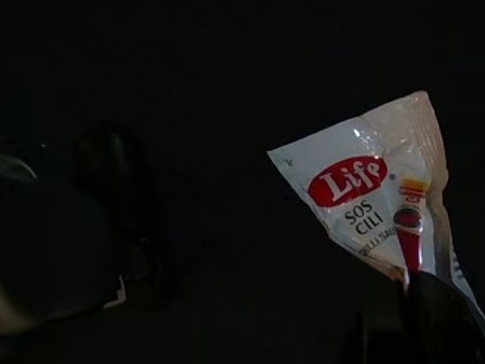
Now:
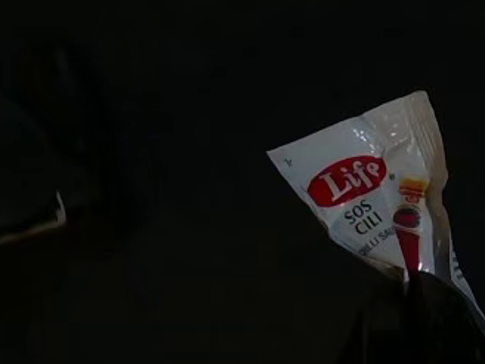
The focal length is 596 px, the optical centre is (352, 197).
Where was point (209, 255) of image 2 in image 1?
[250, 327]
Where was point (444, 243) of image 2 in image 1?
on the gripper
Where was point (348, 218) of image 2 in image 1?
moved
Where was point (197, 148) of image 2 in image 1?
[243, 227]
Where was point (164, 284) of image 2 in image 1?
[207, 355]
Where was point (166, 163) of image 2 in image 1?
[214, 241]
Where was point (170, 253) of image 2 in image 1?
[214, 325]
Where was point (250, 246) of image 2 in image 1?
[289, 320]
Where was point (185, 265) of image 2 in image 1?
[227, 337]
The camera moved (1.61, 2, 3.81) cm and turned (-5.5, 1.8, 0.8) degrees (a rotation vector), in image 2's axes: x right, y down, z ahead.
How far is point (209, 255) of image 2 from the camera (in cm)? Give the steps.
Same point in image 1: (250, 327)
Lens distortion: small
Corrected for the turn = (250, 327) rotated by (5.5, -1.8, -0.8) degrees = (234, 270)
Shift in x = 234 - 209 = 25 px
Pixels from centre = 234 - 352 = -118 px
Depth = (focal length * move right - pixels from centre * move ahead) / shift = (596 * 1.61 - (-118) * 3.81) / 25 = (959.56 - (-449.58)) / 25 = 1409.14 / 25 = 56.4 cm
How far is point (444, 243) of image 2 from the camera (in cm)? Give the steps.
Same point in image 1: it moves with the camera, so can't triangulate
Estimated depth ~ 11.5 cm
